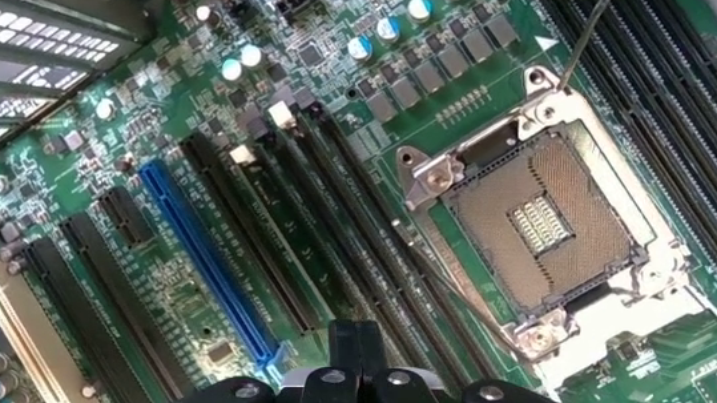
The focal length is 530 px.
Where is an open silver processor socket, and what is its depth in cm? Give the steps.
Position in the image: (546, 218)
Edge pixels: (483, 129), (618, 338)
Size in the image = sqrt((618 - 483)^2 + (338 - 129)^2) = 249 px
Actual size ≈ 8.8 cm
Distance = focal length * actual size / size in the image = 530 * 8.8 / 249 = 18.7 cm
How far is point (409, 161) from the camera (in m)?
0.20
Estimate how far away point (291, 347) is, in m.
0.21
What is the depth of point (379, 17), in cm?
20.3
